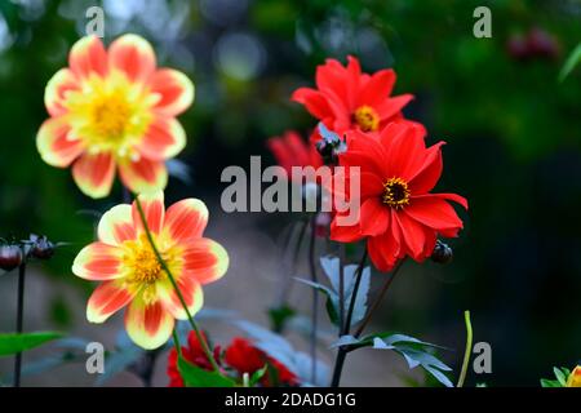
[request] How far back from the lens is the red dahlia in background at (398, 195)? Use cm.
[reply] about 78.1 centimetres
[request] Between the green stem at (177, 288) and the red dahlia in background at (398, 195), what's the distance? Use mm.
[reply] about 150 millimetres
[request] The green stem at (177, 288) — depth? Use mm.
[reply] about 748 millimetres
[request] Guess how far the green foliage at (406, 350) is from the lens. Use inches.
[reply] about 30.6 inches
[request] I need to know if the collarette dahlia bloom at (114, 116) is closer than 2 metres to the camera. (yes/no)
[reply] yes
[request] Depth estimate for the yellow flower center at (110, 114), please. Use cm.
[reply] about 76.8 centimetres
